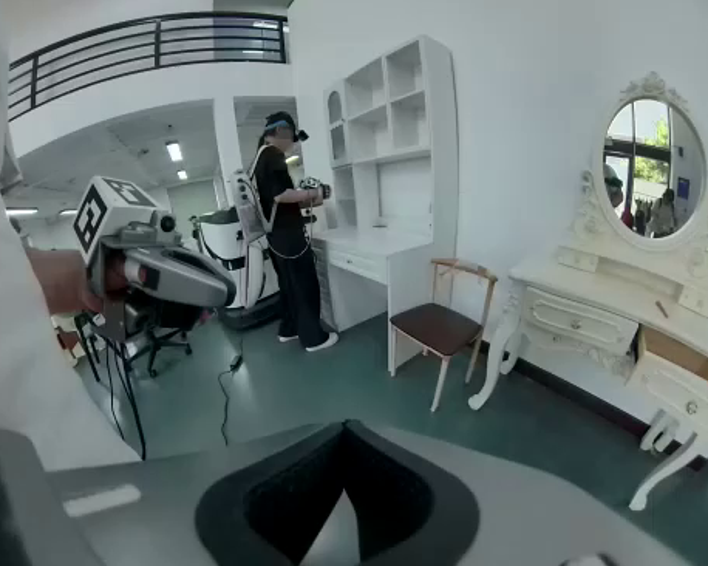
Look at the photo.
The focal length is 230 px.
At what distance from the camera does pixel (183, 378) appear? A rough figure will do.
Approximately 54 inches.
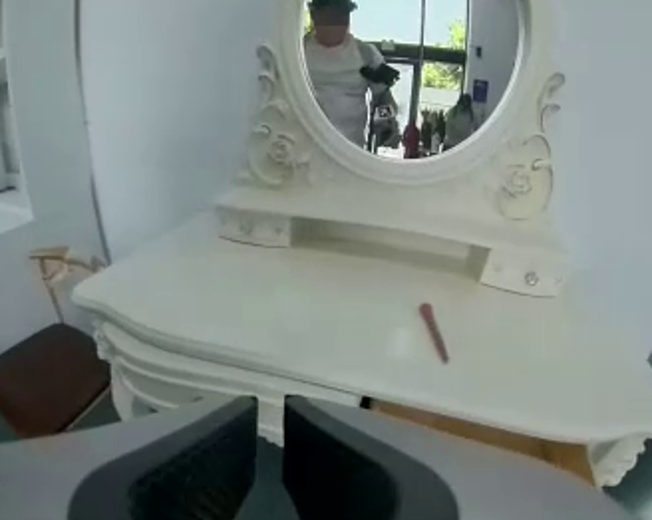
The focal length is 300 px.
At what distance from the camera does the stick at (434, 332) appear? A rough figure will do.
Approximately 17 inches.
